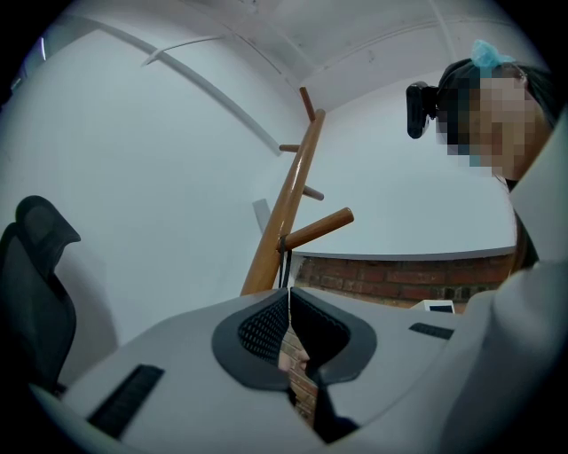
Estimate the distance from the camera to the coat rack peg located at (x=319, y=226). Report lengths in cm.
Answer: 12.4 centimetres
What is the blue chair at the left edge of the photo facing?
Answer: The chair there is black, not blue.
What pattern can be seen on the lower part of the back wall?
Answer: It has a pattern of reddish-brown bricks.
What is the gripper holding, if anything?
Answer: The gripper doesn't appear to be holding anything.
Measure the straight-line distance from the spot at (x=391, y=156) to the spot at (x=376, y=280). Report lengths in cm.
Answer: 59.2 centimetres
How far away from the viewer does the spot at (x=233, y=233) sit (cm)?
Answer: 69.3 centimetres
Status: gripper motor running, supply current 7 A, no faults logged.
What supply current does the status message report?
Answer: 7 A
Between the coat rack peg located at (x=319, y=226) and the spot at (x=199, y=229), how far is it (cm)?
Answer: 62.6 centimetres
